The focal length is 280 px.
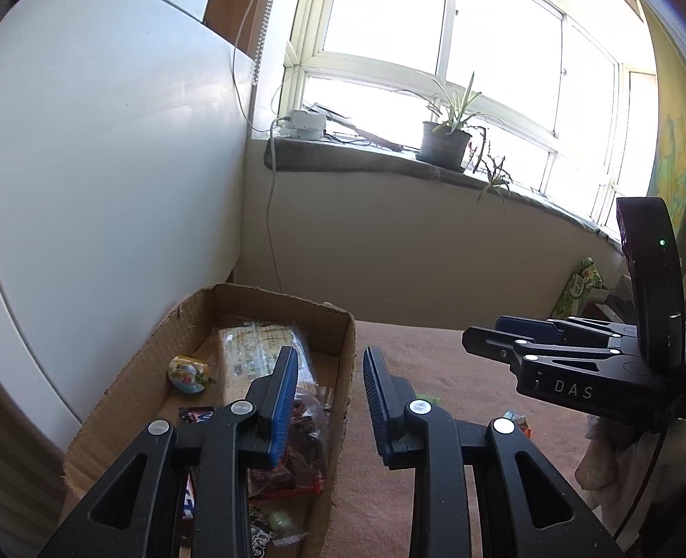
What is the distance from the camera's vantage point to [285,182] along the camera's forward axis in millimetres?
646

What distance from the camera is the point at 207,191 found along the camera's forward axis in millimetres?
433

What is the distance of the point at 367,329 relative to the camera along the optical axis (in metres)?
0.36

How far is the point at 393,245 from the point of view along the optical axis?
73.6 cm

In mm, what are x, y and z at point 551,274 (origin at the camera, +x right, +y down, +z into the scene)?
(774, -19, 830)

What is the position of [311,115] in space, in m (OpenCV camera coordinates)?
(-0.076, -0.420, 0.628)

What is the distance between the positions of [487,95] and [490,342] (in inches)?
64.69

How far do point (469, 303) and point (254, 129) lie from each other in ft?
2.64

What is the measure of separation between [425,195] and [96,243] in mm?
686

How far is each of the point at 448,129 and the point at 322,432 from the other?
2.397ft

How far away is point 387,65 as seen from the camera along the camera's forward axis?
1.08 meters

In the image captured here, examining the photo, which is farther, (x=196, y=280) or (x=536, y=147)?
(x=536, y=147)

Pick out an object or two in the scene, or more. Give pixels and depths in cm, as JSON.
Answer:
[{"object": "round yellow sweet", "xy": [190, 373], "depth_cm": 22.4}]

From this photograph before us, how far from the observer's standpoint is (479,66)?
1.09 meters

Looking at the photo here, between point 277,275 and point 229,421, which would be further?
point 277,275

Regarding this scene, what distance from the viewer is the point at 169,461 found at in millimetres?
52

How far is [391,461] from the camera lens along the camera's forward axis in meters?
0.07

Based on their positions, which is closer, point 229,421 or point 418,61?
point 229,421
